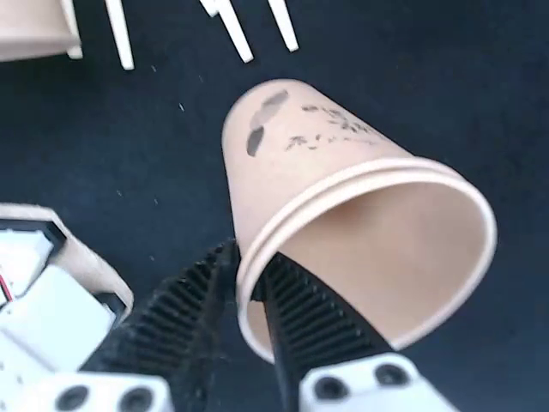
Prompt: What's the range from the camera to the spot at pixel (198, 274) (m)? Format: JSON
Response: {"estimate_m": 0.11}

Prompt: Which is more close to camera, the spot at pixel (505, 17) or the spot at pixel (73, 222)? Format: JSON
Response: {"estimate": "spot at pixel (505, 17)"}

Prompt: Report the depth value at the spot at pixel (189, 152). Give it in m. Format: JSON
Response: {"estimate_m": 0.18}

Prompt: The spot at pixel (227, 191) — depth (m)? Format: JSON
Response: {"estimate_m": 0.19}

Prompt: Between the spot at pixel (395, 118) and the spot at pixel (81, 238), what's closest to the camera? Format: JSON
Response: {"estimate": "spot at pixel (395, 118)"}

